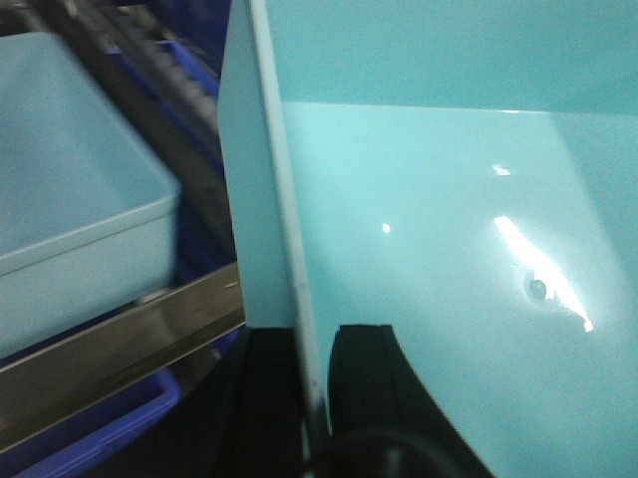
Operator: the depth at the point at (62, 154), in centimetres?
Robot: I'd estimate 48.9 cm.
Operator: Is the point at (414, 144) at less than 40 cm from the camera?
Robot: Yes
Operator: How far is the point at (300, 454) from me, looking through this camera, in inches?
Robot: 2.9 in or so.
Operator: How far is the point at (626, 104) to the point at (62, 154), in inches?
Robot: Somewhere around 18.5 in.
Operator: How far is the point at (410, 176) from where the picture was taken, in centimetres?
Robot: 24.4 cm.
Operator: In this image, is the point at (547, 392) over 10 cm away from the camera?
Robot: Yes
